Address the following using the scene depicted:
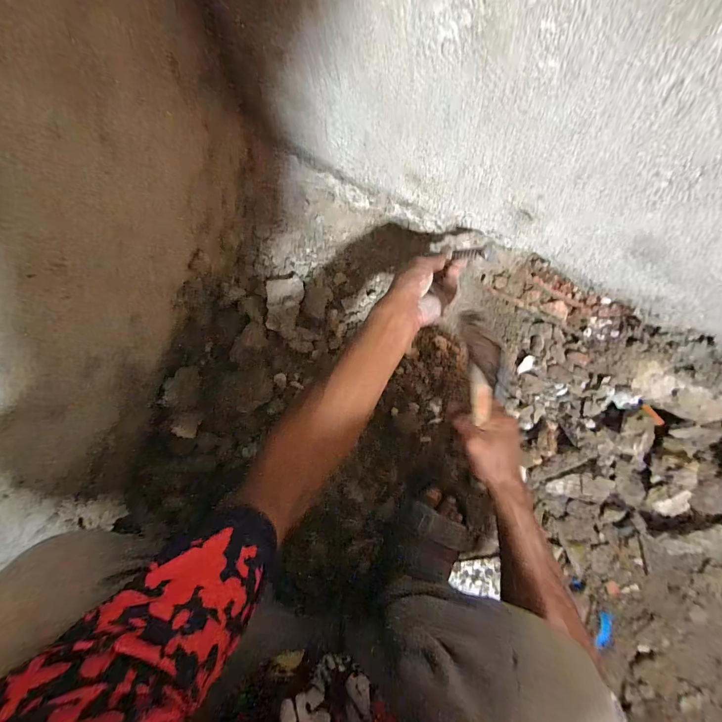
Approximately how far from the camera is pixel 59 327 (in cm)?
30.0

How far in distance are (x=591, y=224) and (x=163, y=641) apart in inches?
16.99

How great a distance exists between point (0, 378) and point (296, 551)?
45.9 cm

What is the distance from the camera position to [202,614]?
21.4 centimetres

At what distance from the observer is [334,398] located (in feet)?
1.18

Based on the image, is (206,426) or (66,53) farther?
(206,426)

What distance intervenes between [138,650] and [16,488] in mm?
275

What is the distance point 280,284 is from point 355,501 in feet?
1.22

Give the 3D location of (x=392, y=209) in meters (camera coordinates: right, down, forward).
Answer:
(0.043, -0.207, 0.486)

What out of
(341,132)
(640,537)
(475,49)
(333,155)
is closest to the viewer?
(475,49)

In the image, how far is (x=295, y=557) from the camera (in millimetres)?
574

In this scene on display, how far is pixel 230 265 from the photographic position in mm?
534

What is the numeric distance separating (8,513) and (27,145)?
1.129ft

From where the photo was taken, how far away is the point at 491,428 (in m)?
0.41

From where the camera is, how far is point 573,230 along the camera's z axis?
0.34 metres

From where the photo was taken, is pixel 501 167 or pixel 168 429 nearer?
pixel 501 167

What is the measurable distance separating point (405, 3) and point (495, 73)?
0.07 meters

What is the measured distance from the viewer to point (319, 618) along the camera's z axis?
0.55 metres

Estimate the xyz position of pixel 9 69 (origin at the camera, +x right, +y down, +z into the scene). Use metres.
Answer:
(-0.193, -0.160, 0.195)

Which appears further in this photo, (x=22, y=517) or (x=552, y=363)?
(x=552, y=363)

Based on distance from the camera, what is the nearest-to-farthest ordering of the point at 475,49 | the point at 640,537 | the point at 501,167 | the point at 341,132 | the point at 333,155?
the point at 475,49
the point at 501,167
the point at 341,132
the point at 333,155
the point at 640,537

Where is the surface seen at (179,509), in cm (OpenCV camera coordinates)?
(-28.9, 23.6, 56.4)

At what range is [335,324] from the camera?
574mm
